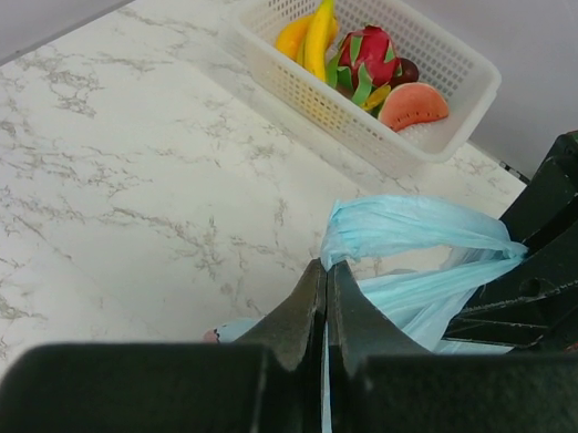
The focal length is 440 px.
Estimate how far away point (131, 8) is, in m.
0.666
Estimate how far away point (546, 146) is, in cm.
71.2
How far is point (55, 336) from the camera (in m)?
0.428
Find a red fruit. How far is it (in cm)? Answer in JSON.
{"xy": [416, 102], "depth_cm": 67.5}
